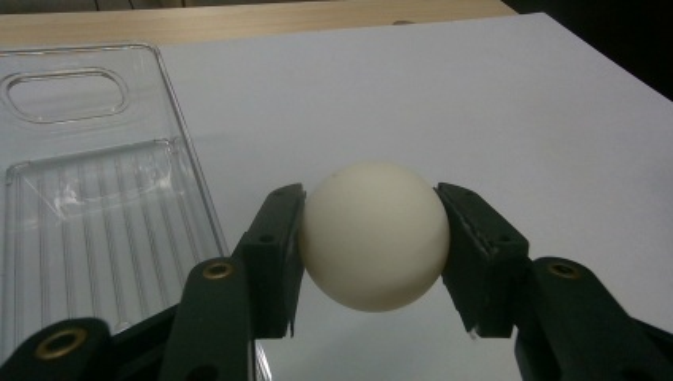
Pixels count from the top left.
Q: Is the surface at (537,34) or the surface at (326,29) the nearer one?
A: the surface at (326,29)
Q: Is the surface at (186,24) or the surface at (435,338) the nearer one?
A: the surface at (435,338)
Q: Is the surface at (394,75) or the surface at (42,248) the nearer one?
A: the surface at (42,248)
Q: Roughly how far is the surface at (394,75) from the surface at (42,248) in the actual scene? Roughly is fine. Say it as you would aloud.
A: thirty-one centimetres
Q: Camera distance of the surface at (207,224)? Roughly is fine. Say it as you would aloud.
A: twenty-one centimetres
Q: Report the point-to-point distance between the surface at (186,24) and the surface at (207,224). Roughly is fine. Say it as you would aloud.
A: twenty-six centimetres
